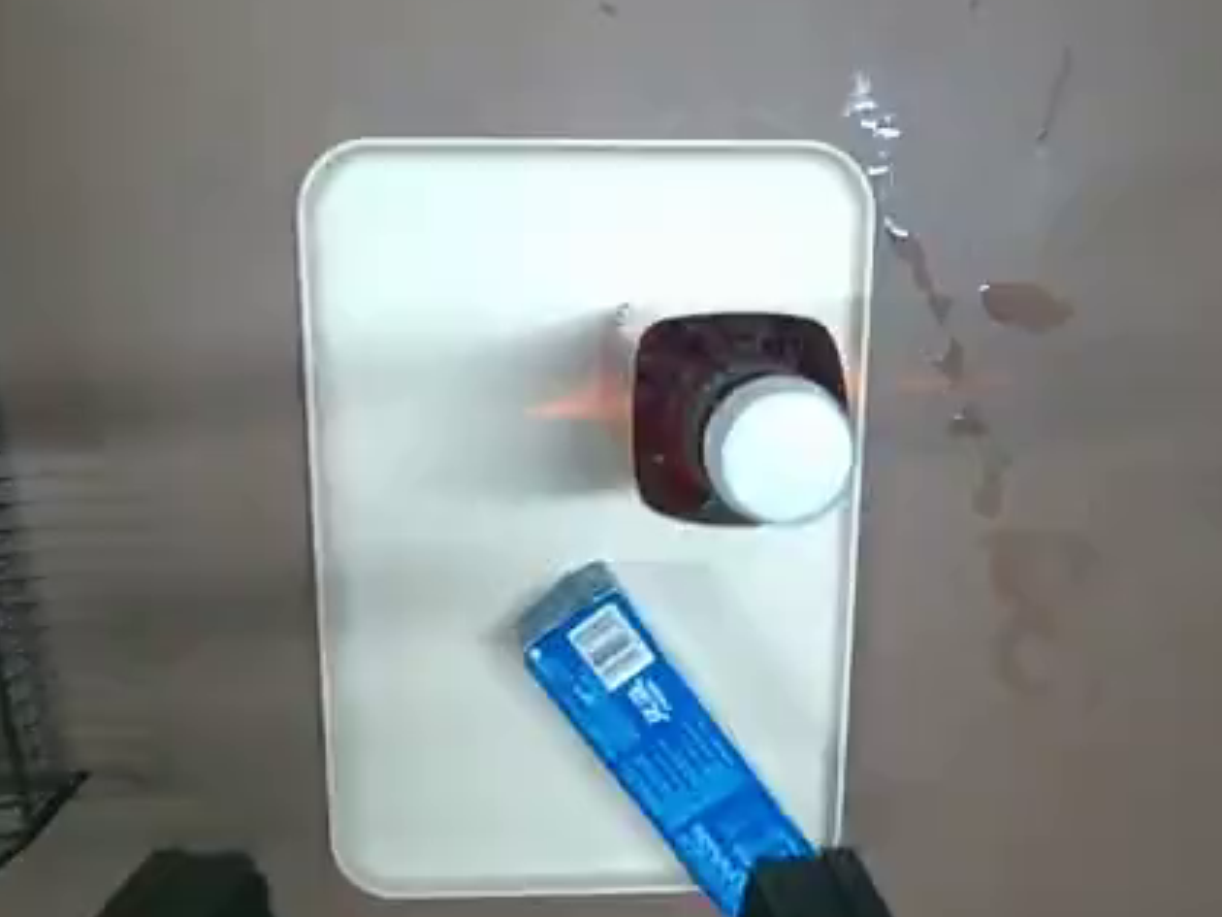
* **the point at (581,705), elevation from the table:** 0.063 m.
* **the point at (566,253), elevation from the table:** 0.000 m.
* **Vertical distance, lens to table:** 0.542 m.
